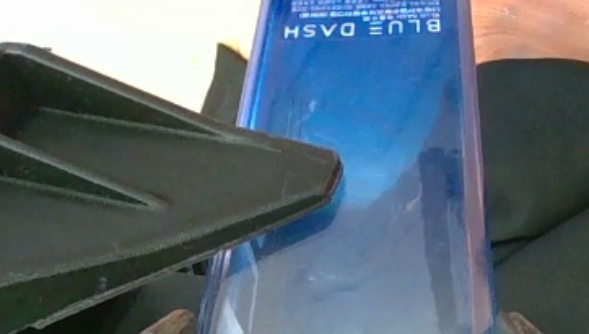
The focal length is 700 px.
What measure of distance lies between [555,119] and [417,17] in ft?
0.313

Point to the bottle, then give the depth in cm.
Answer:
(358,256), 14.0 cm

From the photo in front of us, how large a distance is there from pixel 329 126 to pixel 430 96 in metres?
0.025

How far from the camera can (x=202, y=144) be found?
0.159 meters

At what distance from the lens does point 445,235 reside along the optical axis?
0.141m

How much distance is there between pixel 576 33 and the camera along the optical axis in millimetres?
278

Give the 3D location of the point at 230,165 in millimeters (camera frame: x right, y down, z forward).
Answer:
(-13, 0, 153)

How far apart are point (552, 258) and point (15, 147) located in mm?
178

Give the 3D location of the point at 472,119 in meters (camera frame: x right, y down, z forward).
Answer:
(0.041, -0.011, 0.159)

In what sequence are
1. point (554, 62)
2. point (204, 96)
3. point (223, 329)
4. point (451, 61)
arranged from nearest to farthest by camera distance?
point (223, 329) → point (451, 61) → point (554, 62) → point (204, 96)

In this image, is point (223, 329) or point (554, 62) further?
point (554, 62)

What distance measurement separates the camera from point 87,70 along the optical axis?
166mm

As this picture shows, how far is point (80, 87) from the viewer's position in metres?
0.167

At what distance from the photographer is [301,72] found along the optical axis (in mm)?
175

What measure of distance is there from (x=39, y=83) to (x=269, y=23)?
5.8cm

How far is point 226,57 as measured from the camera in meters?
0.461

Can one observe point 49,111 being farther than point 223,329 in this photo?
Yes

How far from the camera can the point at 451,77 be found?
6.53 inches
